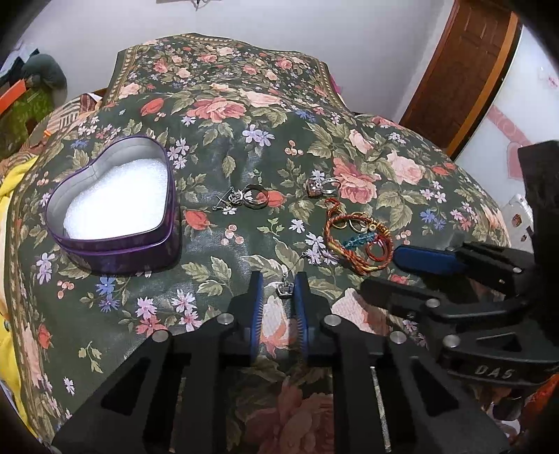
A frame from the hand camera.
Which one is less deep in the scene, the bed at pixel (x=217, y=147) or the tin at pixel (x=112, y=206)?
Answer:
the tin
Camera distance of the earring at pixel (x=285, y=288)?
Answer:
11.9 cm
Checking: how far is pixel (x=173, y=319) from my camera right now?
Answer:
9.1 cm
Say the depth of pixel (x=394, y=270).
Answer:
14.4 cm
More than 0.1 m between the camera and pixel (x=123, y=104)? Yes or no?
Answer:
yes
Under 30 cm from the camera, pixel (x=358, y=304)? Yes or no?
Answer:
yes
